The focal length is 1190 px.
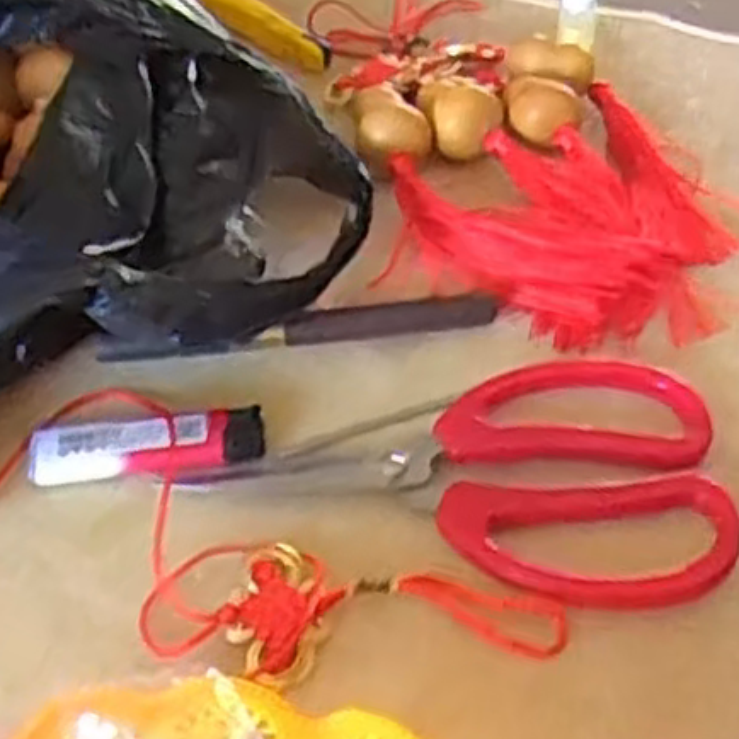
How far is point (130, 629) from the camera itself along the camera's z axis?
39.7 centimetres

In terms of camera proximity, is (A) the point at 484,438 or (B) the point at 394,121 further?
(B) the point at 394,121

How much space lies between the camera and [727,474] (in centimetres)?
42.6

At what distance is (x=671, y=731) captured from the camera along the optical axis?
1.213 feet

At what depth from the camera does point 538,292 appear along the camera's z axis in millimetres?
476

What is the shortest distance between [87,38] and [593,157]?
0.730 feet

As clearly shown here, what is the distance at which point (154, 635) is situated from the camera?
388 millimetres

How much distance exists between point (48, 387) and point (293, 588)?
130 millimetres

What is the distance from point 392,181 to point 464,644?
21.3cm

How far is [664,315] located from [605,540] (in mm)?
107

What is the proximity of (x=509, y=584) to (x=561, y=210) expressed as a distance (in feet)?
0.584

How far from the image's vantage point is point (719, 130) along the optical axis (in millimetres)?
557

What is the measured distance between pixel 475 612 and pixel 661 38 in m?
0.349

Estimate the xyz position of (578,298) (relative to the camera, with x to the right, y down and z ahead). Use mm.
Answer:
(84, -28, 474)

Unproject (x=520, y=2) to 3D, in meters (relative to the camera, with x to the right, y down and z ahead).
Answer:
(0.083, -0.202, 0.636)

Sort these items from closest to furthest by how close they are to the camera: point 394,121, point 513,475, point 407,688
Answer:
point 407,688
point 513,475
point 394,121

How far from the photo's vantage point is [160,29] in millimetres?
505

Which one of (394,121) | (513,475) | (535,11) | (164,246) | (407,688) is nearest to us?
(407,688)

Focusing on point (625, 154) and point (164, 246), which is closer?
point (164, 246)

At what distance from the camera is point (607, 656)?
38.5 centimetres

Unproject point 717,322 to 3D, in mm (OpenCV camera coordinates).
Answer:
(140, -19, 475)

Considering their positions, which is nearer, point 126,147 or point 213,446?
point 213,446

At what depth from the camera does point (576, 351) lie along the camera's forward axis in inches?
18.13
